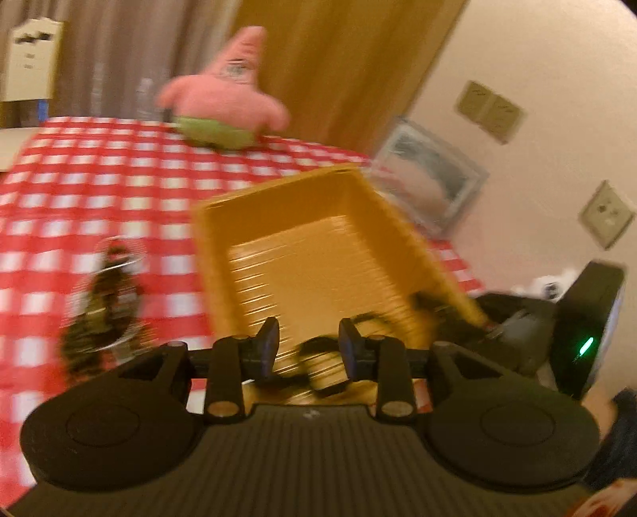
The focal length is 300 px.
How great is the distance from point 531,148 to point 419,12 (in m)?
0.410

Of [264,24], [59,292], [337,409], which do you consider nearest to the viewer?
[337,409]

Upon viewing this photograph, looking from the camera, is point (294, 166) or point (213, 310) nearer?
point (213, 310)

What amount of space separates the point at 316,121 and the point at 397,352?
67.4cm

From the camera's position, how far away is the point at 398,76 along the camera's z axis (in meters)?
0.628

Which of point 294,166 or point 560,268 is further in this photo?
point 294,166

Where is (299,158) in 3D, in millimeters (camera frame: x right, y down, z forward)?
(-23, -201, 613)

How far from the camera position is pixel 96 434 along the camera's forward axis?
1.61 inches

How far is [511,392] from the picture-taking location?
0.056 metres

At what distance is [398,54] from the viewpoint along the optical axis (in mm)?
578

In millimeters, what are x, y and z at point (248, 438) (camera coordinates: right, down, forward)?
(-12, 37, 50)

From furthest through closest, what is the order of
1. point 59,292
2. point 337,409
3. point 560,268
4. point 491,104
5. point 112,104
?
point 112,104 → point 491,104 → point 560,268 → point 59,292 → point 337,409

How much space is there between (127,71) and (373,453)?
84.1 centimetres

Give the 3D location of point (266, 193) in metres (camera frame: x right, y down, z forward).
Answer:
(-0.054, -0.071, 0.353)

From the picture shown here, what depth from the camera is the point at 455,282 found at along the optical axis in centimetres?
25.5

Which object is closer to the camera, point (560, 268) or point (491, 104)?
point (560, 268)

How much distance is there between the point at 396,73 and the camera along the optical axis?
0.620m

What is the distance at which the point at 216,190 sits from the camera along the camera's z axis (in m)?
0.438

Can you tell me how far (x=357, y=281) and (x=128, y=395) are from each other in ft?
0.994

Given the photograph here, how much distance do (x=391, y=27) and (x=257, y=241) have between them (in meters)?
0.581

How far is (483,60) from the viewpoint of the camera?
0.488m

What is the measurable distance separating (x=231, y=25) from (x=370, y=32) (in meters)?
0.303

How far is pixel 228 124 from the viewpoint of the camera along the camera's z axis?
467 mm
